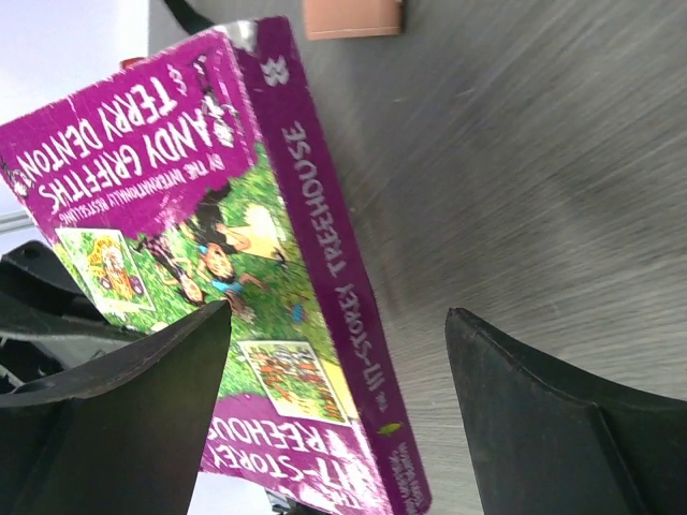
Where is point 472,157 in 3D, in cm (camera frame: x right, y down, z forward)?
(6.6, -5.2, 21.7)

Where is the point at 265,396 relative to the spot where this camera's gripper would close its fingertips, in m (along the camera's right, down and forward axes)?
(-0.029, 0.038, 0.019)

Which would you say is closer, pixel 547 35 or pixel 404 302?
pixel 547 35

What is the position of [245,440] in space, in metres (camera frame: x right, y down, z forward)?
(-0.045, 0.083, 0.189)

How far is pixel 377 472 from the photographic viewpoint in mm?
157

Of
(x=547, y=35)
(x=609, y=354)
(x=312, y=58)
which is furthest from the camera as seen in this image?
(x=312, y=58)

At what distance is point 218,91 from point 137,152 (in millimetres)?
44

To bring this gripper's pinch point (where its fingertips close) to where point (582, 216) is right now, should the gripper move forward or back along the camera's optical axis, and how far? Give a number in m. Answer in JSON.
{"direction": "forward", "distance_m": 0.031}

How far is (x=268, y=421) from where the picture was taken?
17.5cm

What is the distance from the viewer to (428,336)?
29.3cm

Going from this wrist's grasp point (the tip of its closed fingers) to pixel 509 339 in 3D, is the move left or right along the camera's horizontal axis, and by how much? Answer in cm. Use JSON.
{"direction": "right", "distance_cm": 4.4}

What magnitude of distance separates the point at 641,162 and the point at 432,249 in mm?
125

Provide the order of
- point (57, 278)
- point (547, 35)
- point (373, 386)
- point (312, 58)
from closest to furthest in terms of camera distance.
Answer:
point (373, 386) → point (547, 35) → point (57, 278) → point (312, 58)

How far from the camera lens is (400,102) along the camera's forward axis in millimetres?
245

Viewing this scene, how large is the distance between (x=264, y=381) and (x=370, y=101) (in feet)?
0.607

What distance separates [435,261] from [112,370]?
0.210 m

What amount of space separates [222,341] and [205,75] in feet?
0.268

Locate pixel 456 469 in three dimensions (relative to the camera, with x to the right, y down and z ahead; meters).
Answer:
(0.085, 0.161, 0.316)

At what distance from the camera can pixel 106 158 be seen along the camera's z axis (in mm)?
141

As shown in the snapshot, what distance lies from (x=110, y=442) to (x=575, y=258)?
0.620 ft

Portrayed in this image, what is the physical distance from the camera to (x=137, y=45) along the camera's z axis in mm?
635

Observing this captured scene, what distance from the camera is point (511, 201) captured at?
206 mm

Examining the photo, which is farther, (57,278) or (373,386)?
(57,278)

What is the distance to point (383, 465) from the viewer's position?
15.6cm

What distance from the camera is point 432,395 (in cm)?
31.1

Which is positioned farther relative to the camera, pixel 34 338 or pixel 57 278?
pixel 57 278

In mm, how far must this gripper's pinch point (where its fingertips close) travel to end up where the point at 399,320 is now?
174
